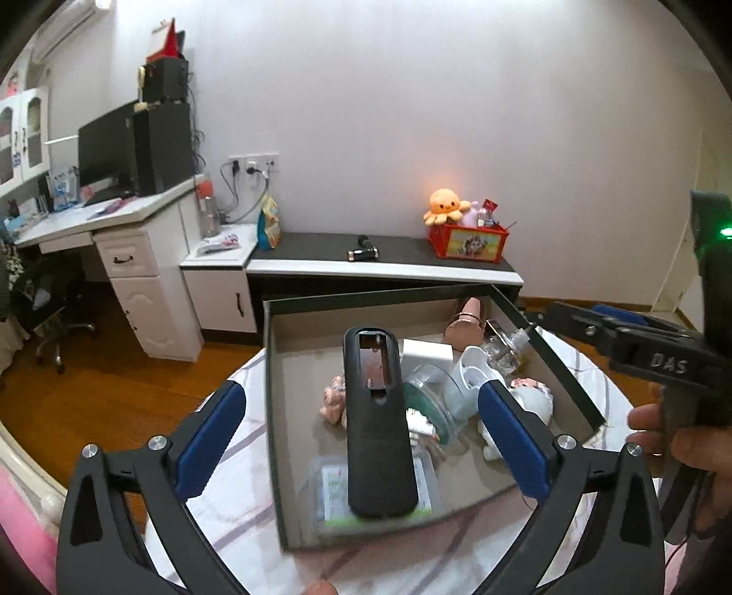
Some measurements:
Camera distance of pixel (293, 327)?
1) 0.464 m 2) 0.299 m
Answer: 2
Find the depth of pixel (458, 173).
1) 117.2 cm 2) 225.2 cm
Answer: 1
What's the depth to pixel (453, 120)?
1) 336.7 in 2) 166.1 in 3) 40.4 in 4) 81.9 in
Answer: 3
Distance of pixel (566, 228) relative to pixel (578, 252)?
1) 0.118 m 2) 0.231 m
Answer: 2
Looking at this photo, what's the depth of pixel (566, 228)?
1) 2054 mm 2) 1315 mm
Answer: 2
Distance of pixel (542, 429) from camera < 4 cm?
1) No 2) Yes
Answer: 1
